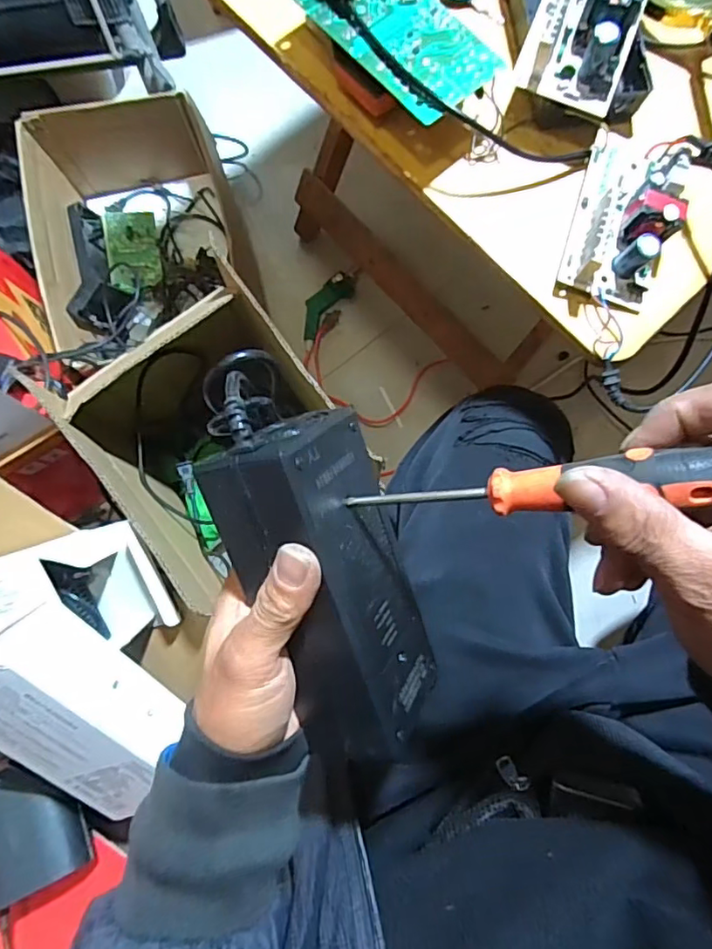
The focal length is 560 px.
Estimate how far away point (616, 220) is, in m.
0.379
